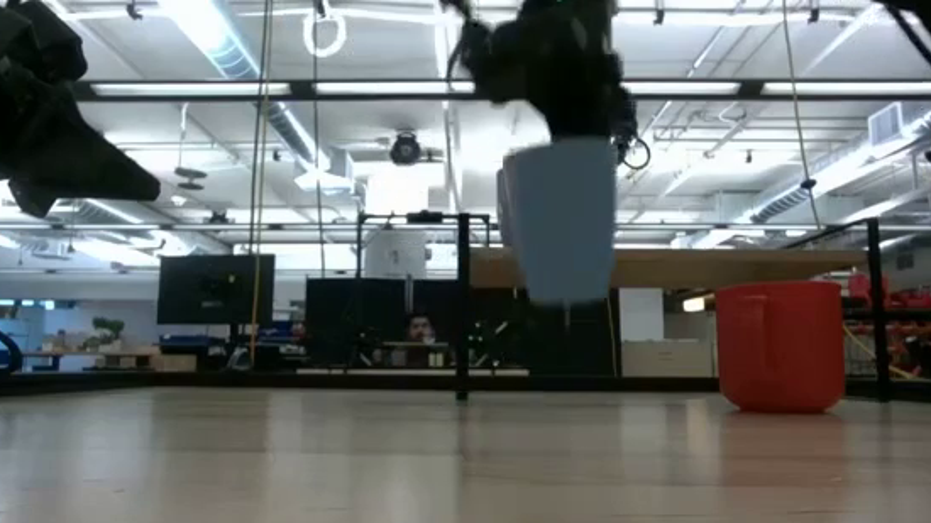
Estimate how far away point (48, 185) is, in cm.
37.7
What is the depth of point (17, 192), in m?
0.40
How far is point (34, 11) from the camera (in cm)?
36.4
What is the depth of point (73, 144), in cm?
36.2
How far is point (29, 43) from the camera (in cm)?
32.0
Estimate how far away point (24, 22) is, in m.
0.30
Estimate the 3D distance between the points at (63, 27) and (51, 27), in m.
0.007
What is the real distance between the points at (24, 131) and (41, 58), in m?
0.08
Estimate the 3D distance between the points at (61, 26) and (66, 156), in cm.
9.4
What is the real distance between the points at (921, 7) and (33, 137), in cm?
61.9
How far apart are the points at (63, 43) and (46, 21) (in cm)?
1.5
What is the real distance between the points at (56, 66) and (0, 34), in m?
0.11
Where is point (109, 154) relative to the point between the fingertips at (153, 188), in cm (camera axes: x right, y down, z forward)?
-1.6, -1.8, -2.4
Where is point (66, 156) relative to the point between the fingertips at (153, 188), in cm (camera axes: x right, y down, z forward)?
-3.3, -1.2, -4.1
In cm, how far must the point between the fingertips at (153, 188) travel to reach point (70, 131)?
5.8
